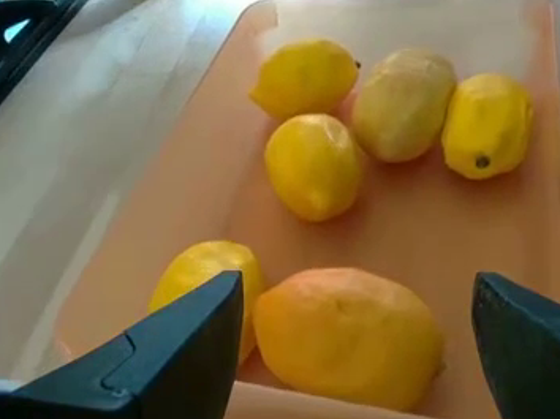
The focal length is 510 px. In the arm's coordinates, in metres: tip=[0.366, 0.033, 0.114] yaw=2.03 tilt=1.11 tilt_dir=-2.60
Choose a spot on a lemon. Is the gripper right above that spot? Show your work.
Lemon: pixel (489, 122)
Where the gripper would land: (386, 413)
Gap right in the picture ≈ 0.064 m
Gap up in the picture ≈ 0.146 m
Picture right, in the arm's axes = (cos(yaw), sin(yaw)) = (cos(2.03), sin(2.03)) = (-0.443, 0.896)
Picture up, in the arm's axes = (-sin(yaw), cos(yaw)) = (-0.896, -0.443)
Move = gap right × picture right + gap up × picture up = 0.064 × (-0.443, 0.896) + 0.146 × (-0.896, -0.443) = (-0.159, -0.007) m
Goal = tip + move = (0.366, 0.033) + (-0.159, -0.007) = (0.207, 0.026) m
Length of the move = √((-0.159)² + (-0.007)²) = 0.159 m
Lined up (within 0.02 m)? 0.159 ≥ 0.02, so no
